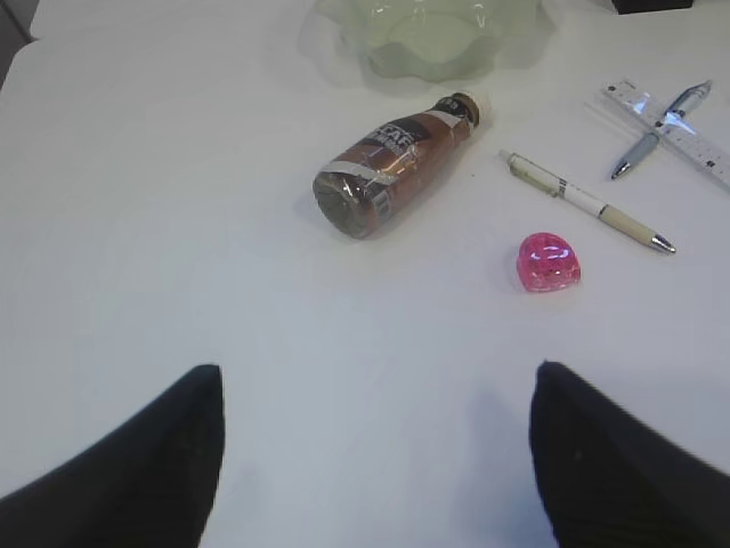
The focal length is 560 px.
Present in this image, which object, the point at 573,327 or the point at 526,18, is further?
the point at 526,18

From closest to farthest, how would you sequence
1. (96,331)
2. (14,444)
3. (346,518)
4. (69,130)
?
(346,518) < (14,444) < (96,331) < (69,130)

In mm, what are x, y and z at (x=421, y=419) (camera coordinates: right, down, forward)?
(34, 100, 342)

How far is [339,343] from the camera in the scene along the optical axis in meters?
0.38

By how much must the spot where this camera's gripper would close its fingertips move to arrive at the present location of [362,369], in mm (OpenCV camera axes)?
(-5, 43, 245)

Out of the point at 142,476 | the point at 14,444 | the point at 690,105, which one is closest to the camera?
the point at 142,476

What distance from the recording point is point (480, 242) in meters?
0.42

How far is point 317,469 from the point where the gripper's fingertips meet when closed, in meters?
0.23

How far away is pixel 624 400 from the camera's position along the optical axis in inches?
13.28

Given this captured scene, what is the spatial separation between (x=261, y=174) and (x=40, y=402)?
0.770ft

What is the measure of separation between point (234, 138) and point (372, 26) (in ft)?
0.63

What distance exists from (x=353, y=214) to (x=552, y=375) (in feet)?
0.97

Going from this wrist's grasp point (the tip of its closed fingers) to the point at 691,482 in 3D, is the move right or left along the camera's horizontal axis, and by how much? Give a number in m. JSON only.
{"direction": "right", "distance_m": 0.041}

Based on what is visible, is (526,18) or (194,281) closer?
(194,281)

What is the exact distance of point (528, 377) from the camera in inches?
13.84

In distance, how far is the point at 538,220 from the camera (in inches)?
16.64

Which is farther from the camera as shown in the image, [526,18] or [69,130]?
[69,130]

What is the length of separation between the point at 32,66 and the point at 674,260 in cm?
64.8

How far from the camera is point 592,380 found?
34.6 cm

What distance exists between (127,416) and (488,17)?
48.7cm

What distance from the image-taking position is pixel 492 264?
40.4 cm

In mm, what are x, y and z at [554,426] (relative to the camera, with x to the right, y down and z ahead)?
(35, 32, 105)

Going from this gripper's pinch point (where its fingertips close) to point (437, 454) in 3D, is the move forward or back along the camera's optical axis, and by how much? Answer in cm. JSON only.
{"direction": "forward", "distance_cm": 20.9}

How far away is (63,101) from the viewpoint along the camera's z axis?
0.57 metres

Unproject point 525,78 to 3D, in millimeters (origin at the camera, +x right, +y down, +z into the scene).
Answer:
(147, -163, 521)

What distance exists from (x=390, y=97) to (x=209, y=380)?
0.45m

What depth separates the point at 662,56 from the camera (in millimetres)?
519
